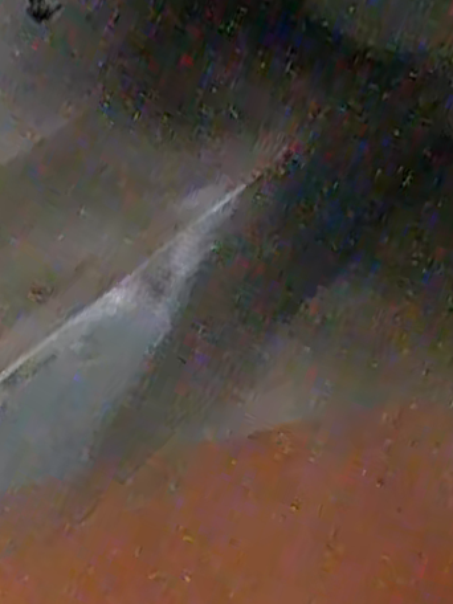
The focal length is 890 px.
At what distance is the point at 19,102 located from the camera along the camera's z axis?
0.643 metres

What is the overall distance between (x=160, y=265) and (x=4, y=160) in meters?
0.153

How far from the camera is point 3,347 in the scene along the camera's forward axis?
0.789 meters

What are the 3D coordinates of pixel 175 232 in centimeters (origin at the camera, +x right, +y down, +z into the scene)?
(-4.2, -5.6, 73.2)

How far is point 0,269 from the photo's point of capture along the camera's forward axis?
0.754 meters

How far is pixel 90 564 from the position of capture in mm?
717

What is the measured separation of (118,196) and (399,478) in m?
0.349

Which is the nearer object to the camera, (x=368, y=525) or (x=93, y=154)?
(x=93, y=154)

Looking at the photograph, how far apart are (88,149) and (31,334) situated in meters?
0.198

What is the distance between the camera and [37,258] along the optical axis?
75.1cm

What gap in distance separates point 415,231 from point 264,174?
11.8cm

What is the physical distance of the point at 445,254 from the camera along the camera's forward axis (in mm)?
676

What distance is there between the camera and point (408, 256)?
693 millimetres

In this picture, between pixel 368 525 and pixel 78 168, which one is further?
pixel 368 525

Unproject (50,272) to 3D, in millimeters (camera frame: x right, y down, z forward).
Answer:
(-150, -25, 757)

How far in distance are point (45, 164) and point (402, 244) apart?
0.281m

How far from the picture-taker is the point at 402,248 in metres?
0.689

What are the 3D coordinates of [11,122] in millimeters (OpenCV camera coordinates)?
(-159, -132, 666)

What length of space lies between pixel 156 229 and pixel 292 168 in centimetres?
13.7

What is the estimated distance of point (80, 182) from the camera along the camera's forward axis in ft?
2.300
